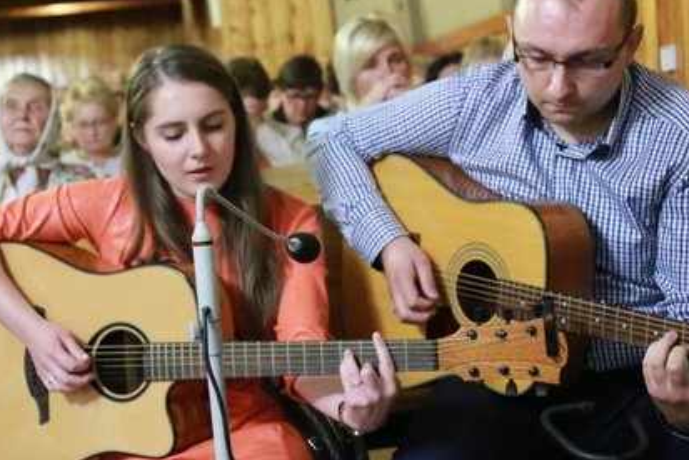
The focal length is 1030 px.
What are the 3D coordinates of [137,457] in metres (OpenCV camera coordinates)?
(-0.38, 0.42, 1.90)

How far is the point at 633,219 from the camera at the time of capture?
1.90 meters

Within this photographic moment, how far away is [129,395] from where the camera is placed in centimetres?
191

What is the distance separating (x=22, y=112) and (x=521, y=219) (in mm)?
2486

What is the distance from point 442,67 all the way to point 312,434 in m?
2.86

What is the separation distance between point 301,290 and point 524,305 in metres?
0.42

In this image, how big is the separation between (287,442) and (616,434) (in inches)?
24.0

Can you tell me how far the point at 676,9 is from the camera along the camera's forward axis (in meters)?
3.85

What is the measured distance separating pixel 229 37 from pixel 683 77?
17.8 feet

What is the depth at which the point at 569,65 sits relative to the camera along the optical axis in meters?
1.80

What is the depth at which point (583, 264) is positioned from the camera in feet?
6.11

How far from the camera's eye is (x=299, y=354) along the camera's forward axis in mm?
1753

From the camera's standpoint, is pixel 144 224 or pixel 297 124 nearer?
pixel 144 224

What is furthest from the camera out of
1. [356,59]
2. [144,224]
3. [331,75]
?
[331,75]

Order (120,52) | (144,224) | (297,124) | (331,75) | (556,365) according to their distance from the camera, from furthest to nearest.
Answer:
(120,52) > (331,75) > (297,124) > (144,224) > (556,365)

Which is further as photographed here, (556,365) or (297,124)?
(297,124)

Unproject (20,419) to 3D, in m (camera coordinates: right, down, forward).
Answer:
(-0.63, 0.37, 1.97)

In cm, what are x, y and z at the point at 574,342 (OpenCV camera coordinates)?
(38, 19, 174)

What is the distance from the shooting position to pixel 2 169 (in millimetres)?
3809

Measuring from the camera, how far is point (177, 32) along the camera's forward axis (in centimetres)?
1286

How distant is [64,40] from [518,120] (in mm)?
11438

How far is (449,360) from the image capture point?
1753 millimetres
